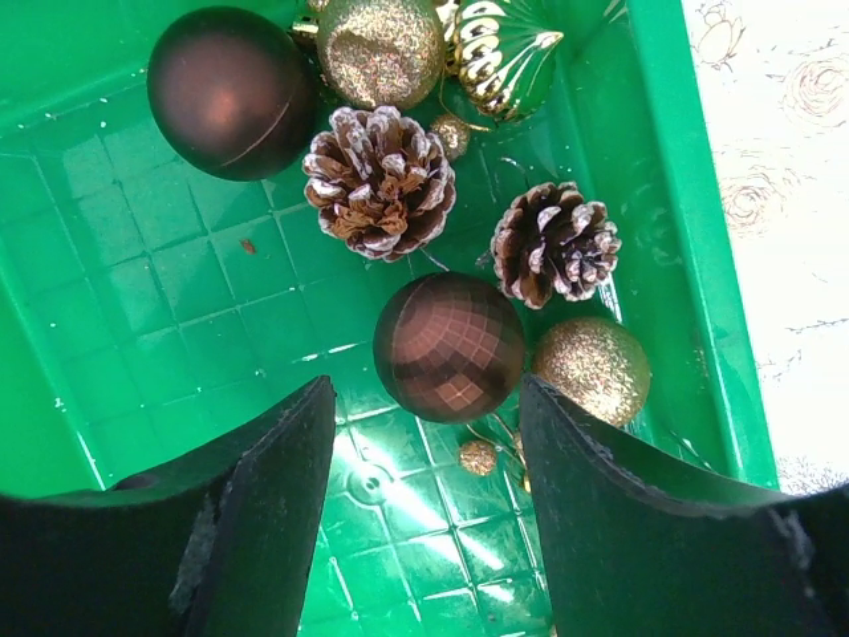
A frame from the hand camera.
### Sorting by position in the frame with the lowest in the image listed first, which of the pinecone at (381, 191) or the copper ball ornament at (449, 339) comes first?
the copper ball ornament

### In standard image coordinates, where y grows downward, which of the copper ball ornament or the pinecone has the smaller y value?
the pinecone

